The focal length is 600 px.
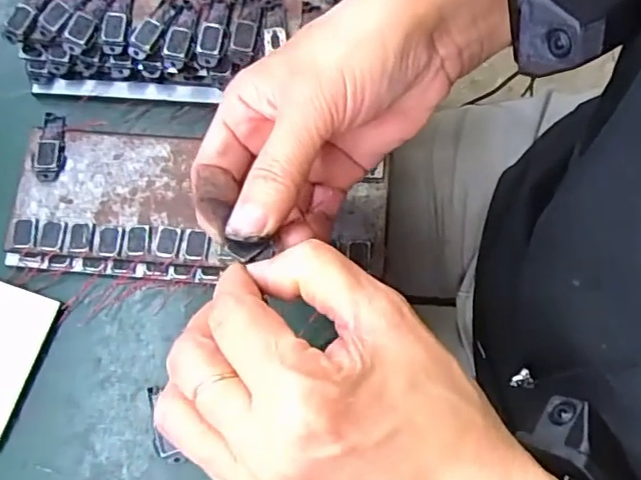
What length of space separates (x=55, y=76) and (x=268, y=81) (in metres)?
0.163

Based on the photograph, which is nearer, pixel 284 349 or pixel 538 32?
pixel 284 349

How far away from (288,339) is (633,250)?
0.451 feet

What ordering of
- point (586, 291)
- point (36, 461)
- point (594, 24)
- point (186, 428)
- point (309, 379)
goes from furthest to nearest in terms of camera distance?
point (36, 461), point (586, 291), point (594, 24), point (186, 428), point (309, 379)

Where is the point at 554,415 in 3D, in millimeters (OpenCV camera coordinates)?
(97, 73, 248)

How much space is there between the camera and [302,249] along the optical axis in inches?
8.30

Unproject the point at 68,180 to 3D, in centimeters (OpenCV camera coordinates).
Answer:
(-13.8, -3.3, 32.6)

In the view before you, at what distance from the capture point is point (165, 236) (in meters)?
0.314

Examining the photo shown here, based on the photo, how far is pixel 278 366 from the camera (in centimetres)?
17.8

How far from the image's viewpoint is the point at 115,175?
32.7cm

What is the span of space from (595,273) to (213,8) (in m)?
0.237

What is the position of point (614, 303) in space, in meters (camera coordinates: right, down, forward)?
(0.115, 0.025, 0.233)

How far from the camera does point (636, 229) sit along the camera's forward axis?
226 millimetres

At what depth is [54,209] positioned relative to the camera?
322 mm

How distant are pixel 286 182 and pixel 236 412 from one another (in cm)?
8.8

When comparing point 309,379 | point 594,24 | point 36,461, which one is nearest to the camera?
point 309,379

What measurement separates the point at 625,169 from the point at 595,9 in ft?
0.205

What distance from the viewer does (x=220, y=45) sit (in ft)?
1.059

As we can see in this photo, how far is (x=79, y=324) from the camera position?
12.49 inches

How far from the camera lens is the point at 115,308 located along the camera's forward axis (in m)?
0.319

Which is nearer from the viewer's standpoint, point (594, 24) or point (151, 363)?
point (594, 24)

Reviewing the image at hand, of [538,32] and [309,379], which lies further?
[538,32]

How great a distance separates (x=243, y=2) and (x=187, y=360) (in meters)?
0.214
